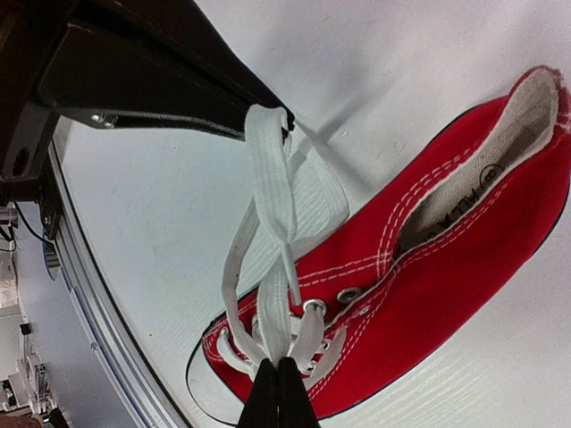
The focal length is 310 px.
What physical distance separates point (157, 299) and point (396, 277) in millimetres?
218

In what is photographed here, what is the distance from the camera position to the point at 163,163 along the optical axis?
0.797ft

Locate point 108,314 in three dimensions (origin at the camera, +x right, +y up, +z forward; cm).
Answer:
(-19.4, -11.1, 28.8)

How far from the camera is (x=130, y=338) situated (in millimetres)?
284

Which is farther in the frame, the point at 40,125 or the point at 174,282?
the point at 174,282

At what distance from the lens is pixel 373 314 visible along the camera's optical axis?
118 millimetres

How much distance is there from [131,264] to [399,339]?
25.5cm

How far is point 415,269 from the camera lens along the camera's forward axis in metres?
0.108

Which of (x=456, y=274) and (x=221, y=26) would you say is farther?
(x=221, y=26)

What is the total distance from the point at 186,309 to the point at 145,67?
208mm

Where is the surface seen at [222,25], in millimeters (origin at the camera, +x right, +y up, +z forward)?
(-49, 149, 208)

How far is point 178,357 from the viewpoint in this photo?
244 mm

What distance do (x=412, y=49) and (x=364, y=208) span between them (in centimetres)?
10.2

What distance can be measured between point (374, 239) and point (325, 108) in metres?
0.100

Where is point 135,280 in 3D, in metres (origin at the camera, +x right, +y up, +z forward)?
(-0.147, -0.065, 0.273)

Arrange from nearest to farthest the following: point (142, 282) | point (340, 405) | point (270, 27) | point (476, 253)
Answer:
point (476, 253) → point (340, 405) → point (270, 27) → point (142, 282)

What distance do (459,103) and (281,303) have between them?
0.127m

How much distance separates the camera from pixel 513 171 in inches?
3.09

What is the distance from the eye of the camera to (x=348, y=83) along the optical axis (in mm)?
161

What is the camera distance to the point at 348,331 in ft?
0.400

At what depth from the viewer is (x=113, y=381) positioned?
29.1 centimetres

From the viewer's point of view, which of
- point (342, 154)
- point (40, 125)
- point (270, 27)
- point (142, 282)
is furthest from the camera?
point (142, 282)

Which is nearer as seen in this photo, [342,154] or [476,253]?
[476,253]
